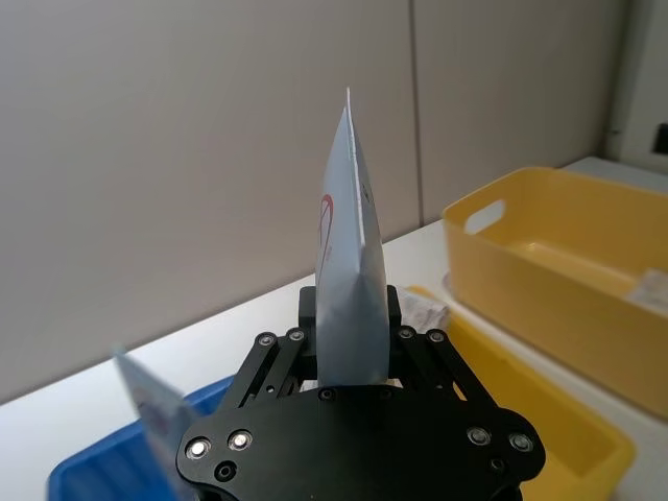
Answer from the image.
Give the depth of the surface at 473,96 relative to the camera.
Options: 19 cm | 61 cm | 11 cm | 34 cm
61 cm
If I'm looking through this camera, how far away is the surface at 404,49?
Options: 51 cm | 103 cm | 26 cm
51 cm
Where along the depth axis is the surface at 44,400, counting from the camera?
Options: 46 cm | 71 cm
46 cm
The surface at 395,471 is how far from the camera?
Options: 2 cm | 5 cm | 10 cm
10 cm
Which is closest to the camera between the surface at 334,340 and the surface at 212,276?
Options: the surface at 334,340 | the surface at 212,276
the surface at 334,340
